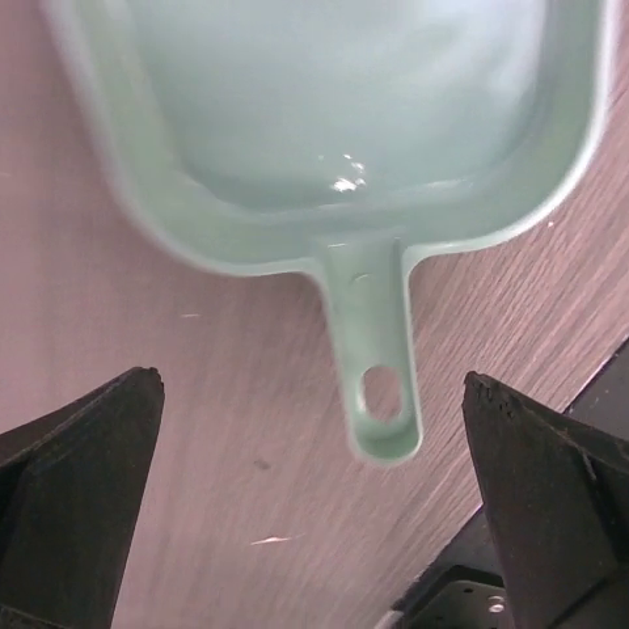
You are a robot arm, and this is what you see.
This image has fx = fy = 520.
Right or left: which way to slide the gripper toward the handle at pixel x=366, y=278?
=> Right.
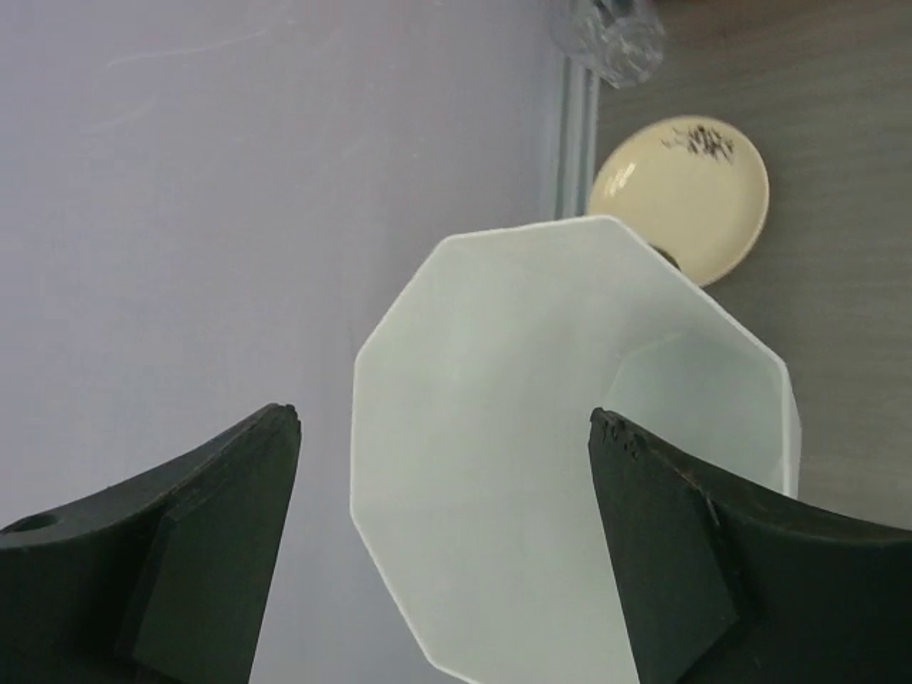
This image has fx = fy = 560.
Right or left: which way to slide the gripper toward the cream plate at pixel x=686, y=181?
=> Right.
